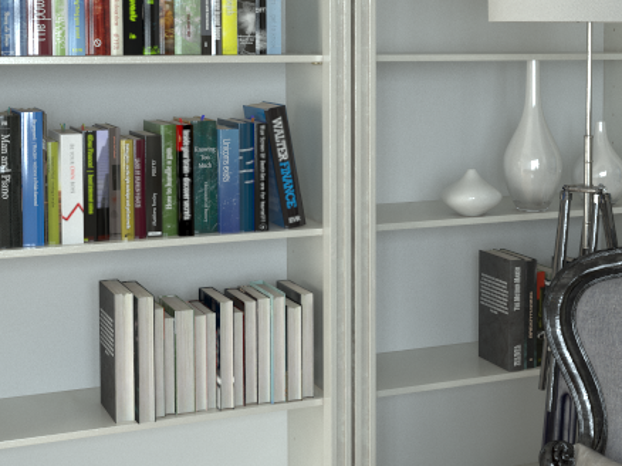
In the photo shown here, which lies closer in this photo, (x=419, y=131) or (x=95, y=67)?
(x=95, y=67)

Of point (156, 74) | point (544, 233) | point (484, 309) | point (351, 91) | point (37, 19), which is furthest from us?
point (544, 233)

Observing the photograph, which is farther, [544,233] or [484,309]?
[544,233]

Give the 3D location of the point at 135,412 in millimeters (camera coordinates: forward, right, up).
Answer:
(2932, -386, -397)

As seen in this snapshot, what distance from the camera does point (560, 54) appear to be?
10.3ft

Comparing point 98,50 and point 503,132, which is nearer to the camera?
point 98,50

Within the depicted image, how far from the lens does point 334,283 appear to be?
117 inches

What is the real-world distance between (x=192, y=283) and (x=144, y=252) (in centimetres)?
15

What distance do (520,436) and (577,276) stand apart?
4.27 ft

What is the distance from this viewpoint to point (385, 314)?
11.3 feet

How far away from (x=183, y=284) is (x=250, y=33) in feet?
2.30

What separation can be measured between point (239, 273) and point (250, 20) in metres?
0.71

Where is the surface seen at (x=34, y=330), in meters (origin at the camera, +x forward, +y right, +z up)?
(3.14, -0.65, -0.23)

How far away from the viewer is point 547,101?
11.6 ft

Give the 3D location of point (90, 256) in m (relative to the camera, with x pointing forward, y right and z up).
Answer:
(3.16, -0.53, -0.05)

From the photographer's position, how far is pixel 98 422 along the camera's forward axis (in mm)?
2932

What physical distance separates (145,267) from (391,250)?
66 cm

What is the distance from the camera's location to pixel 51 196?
282 centimetres

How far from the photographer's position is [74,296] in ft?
10.4

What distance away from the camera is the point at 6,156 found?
2.76 meters

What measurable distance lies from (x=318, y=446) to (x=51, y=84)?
109 cm

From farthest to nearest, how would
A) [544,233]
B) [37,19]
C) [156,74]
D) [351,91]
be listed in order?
[544,233] → [156,74] → [351,91] → [37,19]

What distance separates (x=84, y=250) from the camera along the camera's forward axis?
9.24 ft
